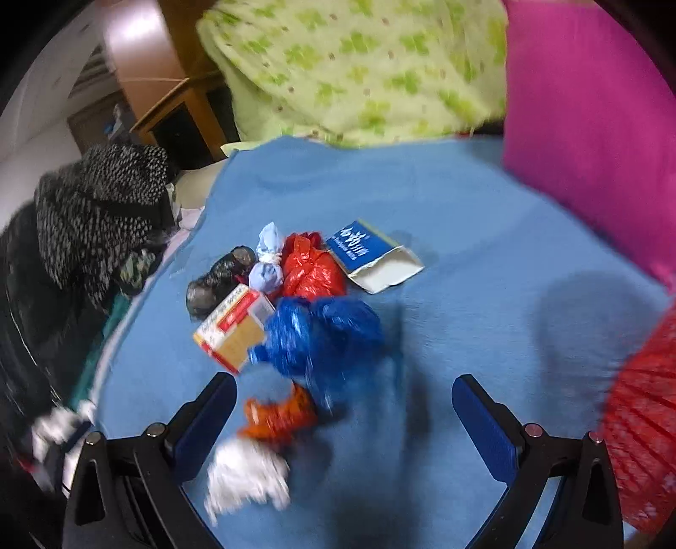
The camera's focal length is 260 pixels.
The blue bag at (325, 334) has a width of 0.094 meters.
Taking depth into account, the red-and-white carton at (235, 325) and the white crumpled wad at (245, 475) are 0.137 meters apart.
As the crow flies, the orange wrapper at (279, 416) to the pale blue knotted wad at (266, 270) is 0.137 meters.
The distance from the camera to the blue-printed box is 0.227 meters.
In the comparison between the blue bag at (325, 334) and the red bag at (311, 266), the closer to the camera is the blue bag.
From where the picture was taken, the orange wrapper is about 0.185 meters away.
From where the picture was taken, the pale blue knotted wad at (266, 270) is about 0.247 meters away.
